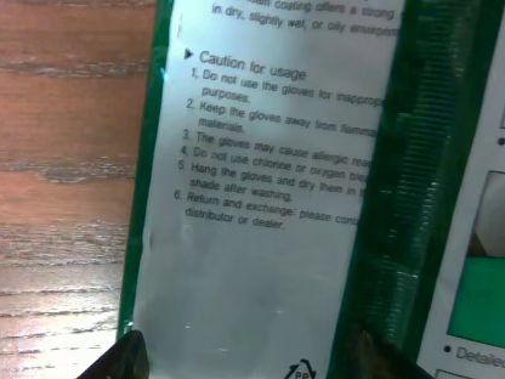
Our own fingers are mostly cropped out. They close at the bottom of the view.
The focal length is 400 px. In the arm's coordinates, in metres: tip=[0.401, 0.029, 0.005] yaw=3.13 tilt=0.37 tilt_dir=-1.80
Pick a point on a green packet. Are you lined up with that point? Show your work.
Green packet: pixel (254, 244)
Going straight down, the gripper lands at: (236, 361)
Error right in the picture ≈ 0.004 m
Error up in the picture ≈ 0.029 m
Picture right, in the arm's axes = (cos(yaw), sin(yaw)) = (cos(3.13), sin(3.13)) = (-1.000, 0.012)
Picture up, in the arm's axes = (-sin(yaw), cos(yaw)) = (-0.012, -1.000)
Move = error right × picture right + error up × picture up = 0.004 × (-1.000, 0.012) + 0.029 × (-0.012, -1.000) = (-0.004, -0.029) m
Goal = tip + move = (0.401, 0.029) + (-0.004, -0.029) = (0.397, 0.000) m
Distance to move = √((-0.004)² + (-0.029)²) = 0.029 m
Lined up (within 0.02 m)? 0.029 ≥ 0.02, so no
